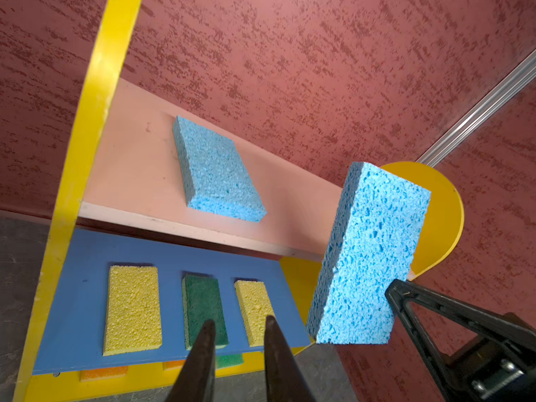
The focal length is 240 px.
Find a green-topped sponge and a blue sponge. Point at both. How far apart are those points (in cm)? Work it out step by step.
Green-topped sponge: pixel (201, 297), depth ~ 43.1 cm
Blue sponge: pixel (381, 209), depth ~ 16.9 cm
Difference in the image plane ~ 23.7 cm
Depth difference = 43.1 - 16.9 = 26.2 cm
Straight-line distance = sqrt(difference in the image plane**2 + depth difference**2) = sqrt(23.7**2 + 26.2**2) = 35.3 cm
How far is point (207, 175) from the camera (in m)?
0.21
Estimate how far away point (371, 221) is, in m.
0.17
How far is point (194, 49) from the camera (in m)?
0.40
